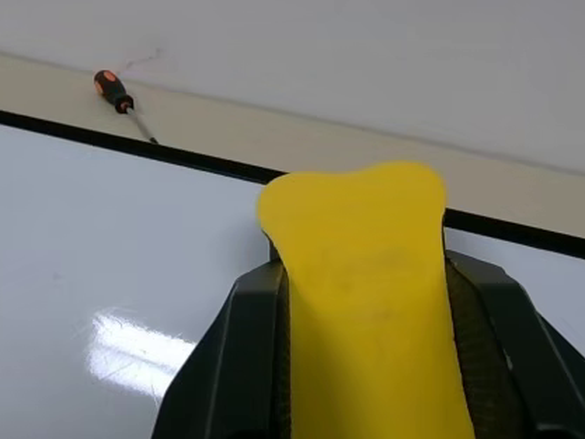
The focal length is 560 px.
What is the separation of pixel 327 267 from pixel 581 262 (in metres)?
0.053

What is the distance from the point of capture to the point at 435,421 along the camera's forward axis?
0.084m

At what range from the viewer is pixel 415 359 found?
8.8cm

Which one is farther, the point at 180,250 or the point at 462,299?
the point at 180,250

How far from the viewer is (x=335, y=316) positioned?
0.304 ft

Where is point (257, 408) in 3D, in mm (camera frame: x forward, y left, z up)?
(63, 4, -22)

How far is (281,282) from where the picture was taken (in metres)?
0.093

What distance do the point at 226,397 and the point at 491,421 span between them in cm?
3.5

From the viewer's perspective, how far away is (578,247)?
0.112 meters

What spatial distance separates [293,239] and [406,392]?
0.112ft

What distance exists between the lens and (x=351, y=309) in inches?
3.65

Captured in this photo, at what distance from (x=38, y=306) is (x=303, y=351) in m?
0.061

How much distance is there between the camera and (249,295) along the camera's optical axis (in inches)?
3.39

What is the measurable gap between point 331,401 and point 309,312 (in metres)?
0.015

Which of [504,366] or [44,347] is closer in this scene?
[504,366]

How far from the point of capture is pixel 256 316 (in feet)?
0.261

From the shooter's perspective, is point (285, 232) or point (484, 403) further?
point (285, 232)

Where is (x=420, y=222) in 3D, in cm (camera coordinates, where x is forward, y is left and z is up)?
(10.2, -2.4, -0.1)

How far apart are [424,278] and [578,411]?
0.119ft

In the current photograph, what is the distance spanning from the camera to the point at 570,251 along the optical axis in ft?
0.366

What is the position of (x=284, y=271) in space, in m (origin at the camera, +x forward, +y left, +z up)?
(0.100, 0.001, -0.009)
